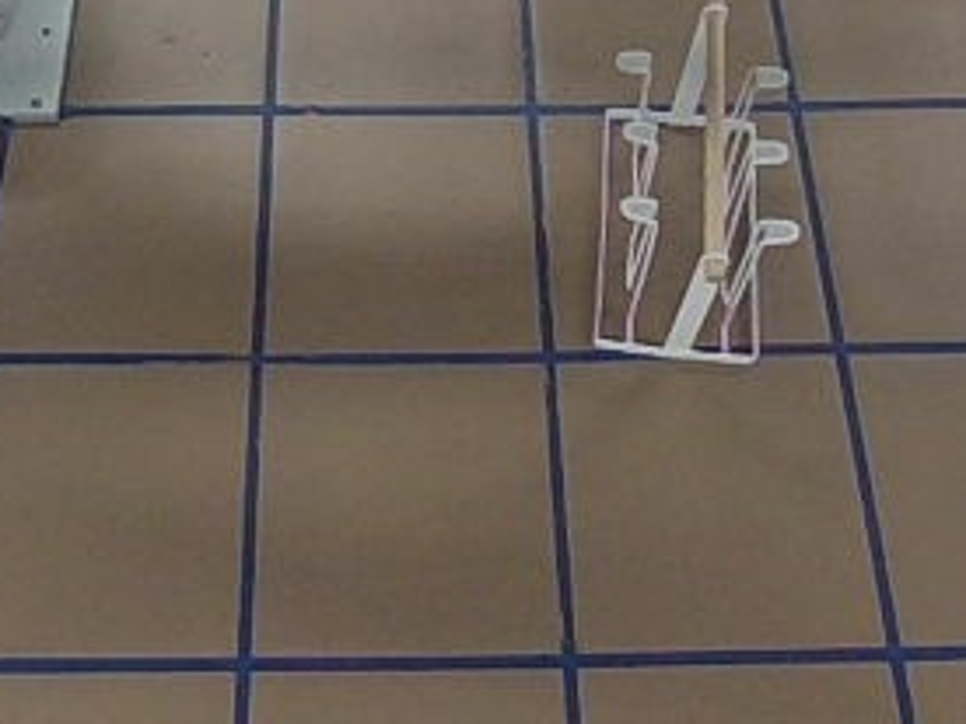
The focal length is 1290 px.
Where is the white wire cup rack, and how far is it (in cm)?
(673, 246), 110.5 cm
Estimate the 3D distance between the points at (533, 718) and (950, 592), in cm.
32.7
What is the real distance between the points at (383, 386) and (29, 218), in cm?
34.5
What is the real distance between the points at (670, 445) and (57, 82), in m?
0.629
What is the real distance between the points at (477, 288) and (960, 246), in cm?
41.5
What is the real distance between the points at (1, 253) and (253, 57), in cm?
28.9
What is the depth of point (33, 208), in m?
1.134
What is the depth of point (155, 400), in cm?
104.7
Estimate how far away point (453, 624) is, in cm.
95.8
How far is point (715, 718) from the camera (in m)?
0.926
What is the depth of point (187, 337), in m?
1.072
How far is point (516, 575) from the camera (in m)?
0.978
